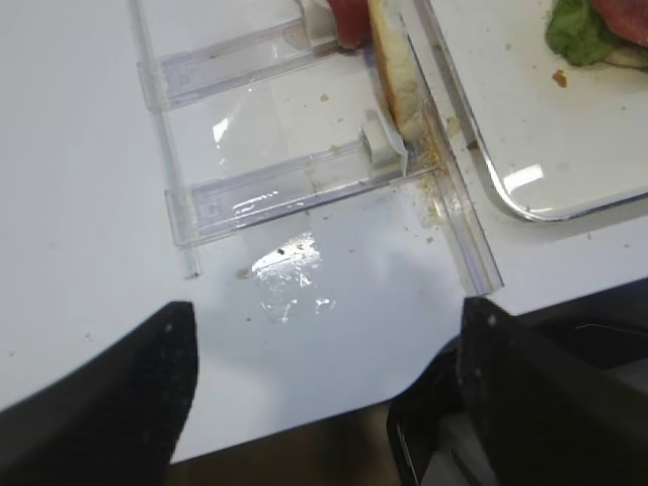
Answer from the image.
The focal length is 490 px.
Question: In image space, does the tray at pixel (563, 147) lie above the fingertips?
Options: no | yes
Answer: yes

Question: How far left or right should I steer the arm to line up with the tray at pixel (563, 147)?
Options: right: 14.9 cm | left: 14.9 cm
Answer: right: 14.9 cm

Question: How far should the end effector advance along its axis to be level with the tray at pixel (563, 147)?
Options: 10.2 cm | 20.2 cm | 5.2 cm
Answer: 20.2 cm

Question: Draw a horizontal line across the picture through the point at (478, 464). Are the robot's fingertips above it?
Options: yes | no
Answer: yes

